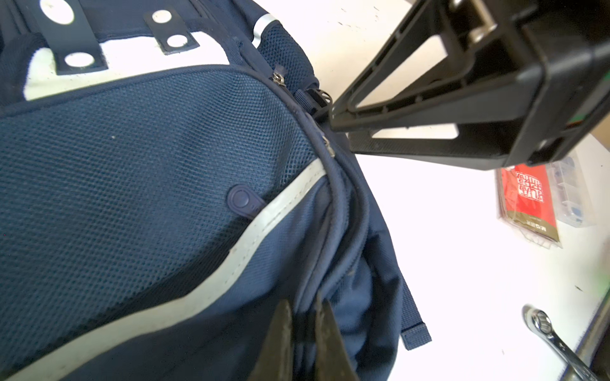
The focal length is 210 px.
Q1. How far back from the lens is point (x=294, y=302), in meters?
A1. 0.080 meters

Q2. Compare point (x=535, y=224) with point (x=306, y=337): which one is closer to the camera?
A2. point (x=306, y=337)

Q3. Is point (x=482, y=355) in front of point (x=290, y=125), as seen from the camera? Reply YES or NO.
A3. NO

